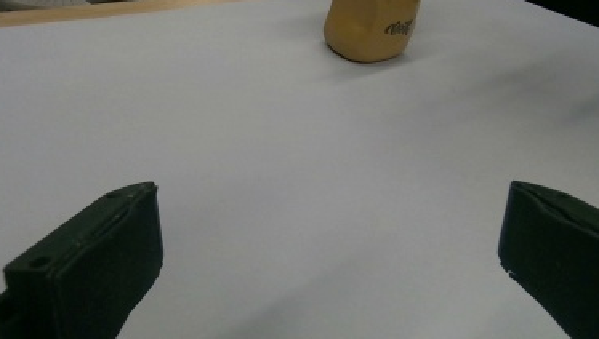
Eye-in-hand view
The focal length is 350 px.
Relative to the camera, the spot at column 449, row 56 sits at a depth of 36 cm.
Along the optical axis, the spot at column 167, row 149 lies beyond the spot at column 442, row 338 by 6 cm.
Along the camera's viewing axis, the spot at column 258, row 277 is 16 cm out.
